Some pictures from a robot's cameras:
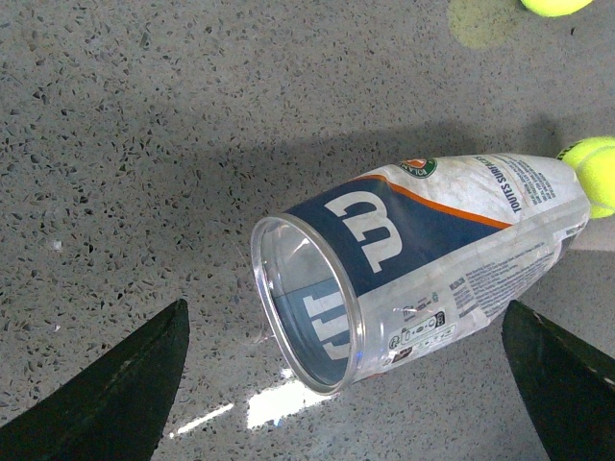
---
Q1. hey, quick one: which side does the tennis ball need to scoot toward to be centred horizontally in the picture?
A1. left

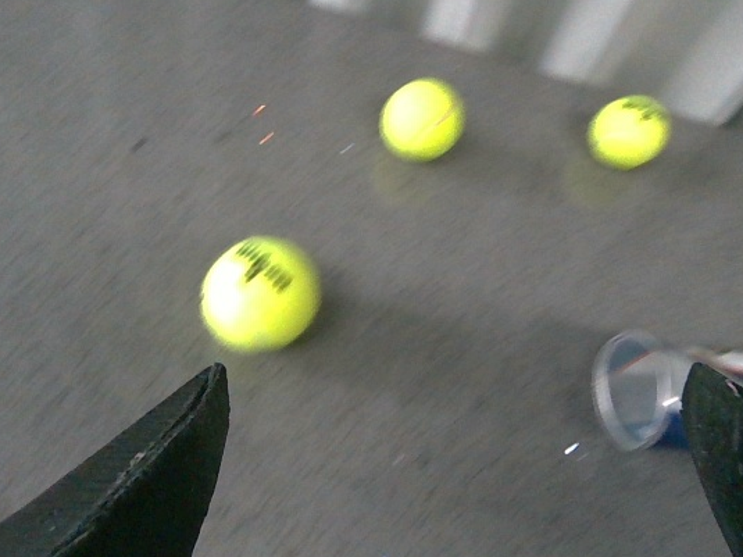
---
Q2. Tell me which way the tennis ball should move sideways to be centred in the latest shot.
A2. right

